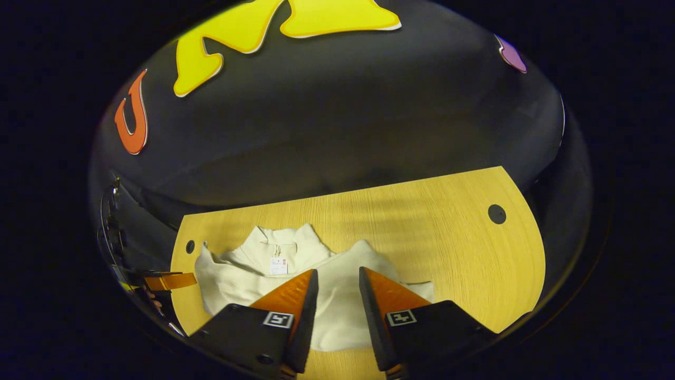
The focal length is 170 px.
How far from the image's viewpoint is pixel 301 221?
0.361m

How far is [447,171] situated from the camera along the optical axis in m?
0.359

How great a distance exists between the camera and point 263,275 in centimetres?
27.9

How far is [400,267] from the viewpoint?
25.6 centimetres

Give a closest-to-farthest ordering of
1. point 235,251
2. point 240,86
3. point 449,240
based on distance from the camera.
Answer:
point 240,86 → point 449,240 → point 235,251

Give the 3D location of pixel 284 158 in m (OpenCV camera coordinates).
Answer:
(-0.102, -0.077, 0.301)

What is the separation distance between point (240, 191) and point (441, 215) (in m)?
0.464

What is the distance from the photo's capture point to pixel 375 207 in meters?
0.348

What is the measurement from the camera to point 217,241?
368 mm

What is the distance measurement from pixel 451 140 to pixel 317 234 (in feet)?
1.176

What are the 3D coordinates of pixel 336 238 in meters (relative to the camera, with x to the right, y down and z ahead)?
(-0.003, 0.098, 0.318)

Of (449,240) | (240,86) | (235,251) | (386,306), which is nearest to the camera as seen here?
(386,306)

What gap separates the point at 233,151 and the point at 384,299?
13.40 inches

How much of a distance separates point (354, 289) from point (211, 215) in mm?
499

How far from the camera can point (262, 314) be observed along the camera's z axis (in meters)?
0.065

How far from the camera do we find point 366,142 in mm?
283

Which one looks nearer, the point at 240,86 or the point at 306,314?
the point at 306,314

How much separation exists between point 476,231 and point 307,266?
13.80 inches

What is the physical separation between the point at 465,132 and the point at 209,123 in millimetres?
497

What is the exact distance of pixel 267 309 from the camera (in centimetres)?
7.7

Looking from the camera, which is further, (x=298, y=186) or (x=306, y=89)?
(x=298, y=186)

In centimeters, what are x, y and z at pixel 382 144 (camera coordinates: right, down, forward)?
(8.1, -10.4, 29.0)

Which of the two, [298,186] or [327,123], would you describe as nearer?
[327,123]
